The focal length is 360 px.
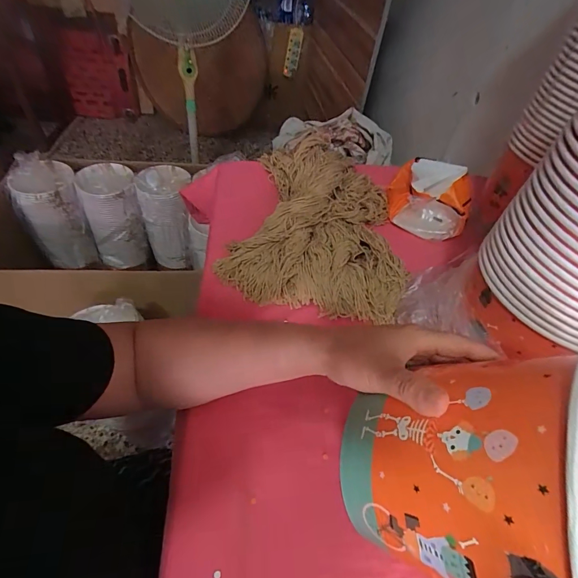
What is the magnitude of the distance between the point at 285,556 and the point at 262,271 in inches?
11.70

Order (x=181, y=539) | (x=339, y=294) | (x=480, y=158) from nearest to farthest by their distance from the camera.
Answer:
(x=181, y=539), (x=339, y=294), (x=480, y=158)

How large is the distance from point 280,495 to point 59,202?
107.4 centimetres

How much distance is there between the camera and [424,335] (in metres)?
0.272

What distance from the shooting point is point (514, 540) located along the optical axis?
16.2 centimetres

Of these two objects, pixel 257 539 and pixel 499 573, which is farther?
pixel 257 539

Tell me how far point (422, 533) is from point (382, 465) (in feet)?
0.125

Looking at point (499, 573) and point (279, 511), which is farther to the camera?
point (279, 511)

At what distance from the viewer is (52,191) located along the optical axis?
1034 millimetres

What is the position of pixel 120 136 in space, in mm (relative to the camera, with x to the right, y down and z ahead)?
(-988, -895, 2134)

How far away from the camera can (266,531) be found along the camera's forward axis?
1.007 ft

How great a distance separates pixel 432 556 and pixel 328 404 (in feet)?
0.618

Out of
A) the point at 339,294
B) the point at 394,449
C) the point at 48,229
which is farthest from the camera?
the point at 48,229

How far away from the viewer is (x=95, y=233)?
46.40 inches

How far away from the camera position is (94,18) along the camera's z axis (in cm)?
180.5

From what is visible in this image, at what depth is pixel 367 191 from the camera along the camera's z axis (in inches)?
23.26

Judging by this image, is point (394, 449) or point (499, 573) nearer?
point (499, 573)

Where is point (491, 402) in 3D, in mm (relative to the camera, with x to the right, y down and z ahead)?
(109, 61, 196)

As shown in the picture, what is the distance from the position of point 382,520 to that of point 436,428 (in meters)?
0.069

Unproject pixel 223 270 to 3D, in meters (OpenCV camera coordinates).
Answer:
(-0.085, -0.024, 0.475)

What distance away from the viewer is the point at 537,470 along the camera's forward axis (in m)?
0.162

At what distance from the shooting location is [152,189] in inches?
42.33

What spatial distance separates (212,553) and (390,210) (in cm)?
51.3
